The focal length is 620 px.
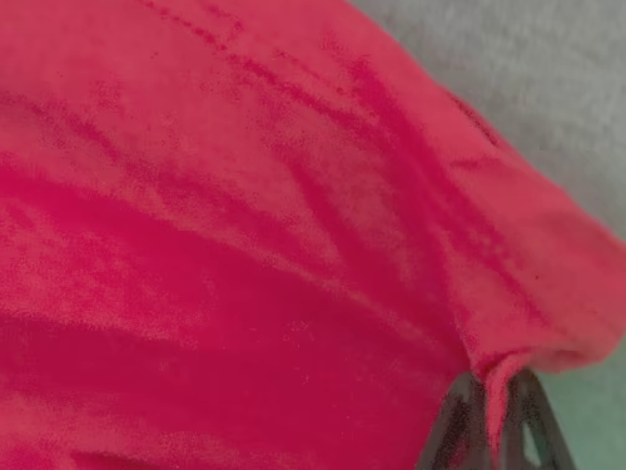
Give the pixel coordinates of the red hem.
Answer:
(555, 292)

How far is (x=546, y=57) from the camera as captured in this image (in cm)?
12.3

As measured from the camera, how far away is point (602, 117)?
11.9cm

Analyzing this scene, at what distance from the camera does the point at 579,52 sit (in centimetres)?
12.2

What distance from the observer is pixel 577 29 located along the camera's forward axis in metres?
0.123
